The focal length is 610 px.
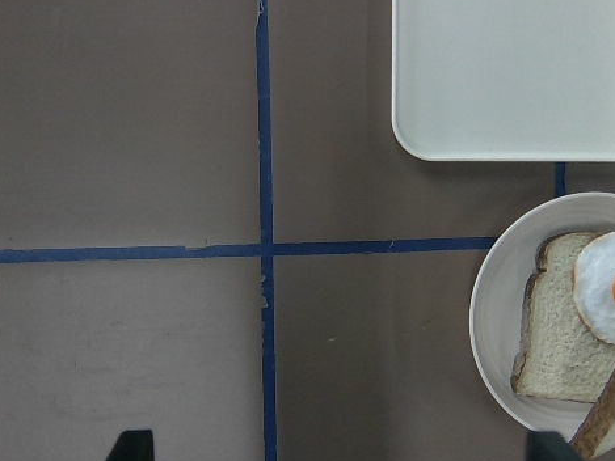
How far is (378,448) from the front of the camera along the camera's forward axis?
0.512 metres

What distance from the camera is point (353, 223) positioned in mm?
490

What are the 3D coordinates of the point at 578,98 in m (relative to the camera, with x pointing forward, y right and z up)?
(0.493, 0.217, 0.106)

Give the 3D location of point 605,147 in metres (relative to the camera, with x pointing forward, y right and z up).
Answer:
(0.498, 0.240, 0.067)

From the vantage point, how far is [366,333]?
49.9 cm

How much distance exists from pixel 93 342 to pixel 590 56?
0.456 m

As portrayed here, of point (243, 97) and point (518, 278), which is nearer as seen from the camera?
point (243, 97)

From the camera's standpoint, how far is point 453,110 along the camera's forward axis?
485mm

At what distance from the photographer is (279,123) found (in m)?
0.476

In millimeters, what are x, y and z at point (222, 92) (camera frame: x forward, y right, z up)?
(470, -66, 106)

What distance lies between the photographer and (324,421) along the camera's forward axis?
1.651 ft

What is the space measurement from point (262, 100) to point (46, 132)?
167 mm

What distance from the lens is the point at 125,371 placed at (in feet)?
1.594

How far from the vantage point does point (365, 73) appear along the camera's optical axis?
0.478 m

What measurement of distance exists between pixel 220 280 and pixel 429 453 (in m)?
0.232

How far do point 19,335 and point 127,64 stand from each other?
22.8 cm

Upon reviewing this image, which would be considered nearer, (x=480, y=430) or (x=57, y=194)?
(x=57, y=194)

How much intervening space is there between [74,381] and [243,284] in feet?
0.508

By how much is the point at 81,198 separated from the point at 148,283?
84 mm

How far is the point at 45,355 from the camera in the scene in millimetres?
479
